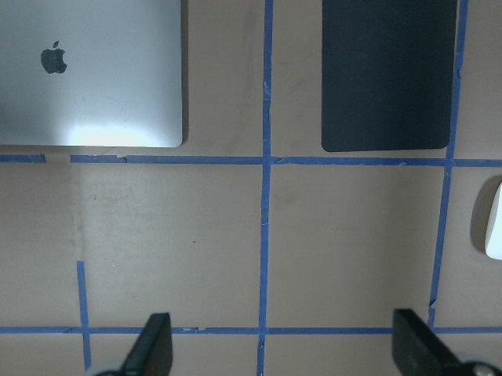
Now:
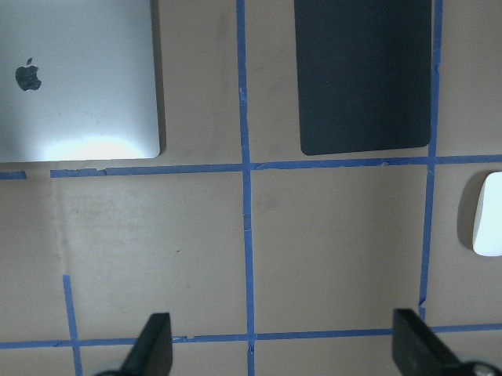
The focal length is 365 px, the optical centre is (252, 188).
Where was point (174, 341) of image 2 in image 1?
[186, 332]
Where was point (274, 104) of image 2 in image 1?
[297, 99]
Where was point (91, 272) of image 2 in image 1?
[105, 260]
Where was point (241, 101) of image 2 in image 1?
[265, 95]
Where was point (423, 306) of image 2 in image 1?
[433, 307]
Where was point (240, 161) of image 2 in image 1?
[261, 155]
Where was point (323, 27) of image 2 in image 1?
[350, 25]
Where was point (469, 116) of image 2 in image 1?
[488, 120]
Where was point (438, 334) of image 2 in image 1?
[443, 334]
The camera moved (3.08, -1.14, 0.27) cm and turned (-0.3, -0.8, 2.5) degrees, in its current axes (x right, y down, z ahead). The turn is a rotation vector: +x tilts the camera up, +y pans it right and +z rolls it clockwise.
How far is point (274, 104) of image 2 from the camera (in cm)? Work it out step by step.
Same point in image 1: (297, 99)
Lens distortion: small
With the camera's turn undone = (297, 99) rotated by (0.3, 0.8, -2.5) degrees = (298, 95)
Parallax in x = 298 − 274 = 24 px
Pixels from centre = 298 − 252 = 46 px
Depth = (focal length × move right − pixels from centre × move ahead) ÷ parallax = (365 × 3.08 − 46 × 0.27) ÷ 24 = (1124.2 − 12.42) ÷ 24 = 1111.78 ÷ 24 = 46.3 cm
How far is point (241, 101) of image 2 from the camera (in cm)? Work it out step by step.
Same point in image 1: (265, 95)
Lens distortion: small
With the camera's turn undone = (265, 95) rotated by (0.3, 0.8, -2.5) degrees = (266, 92)
Parallax in x = 266 − 241 = 25 px
Pixels from centre = 266 − 252 = 14 px
Depth = (focal length × move right − pixels from centre × move ahead) ÷ parallax = (365 × 3.08 − 14 × 0.27) ÷ 25 = (1124.2 − 3.78) ÷ 25 = 1120.42 ÷ 25 = 44.8 cm
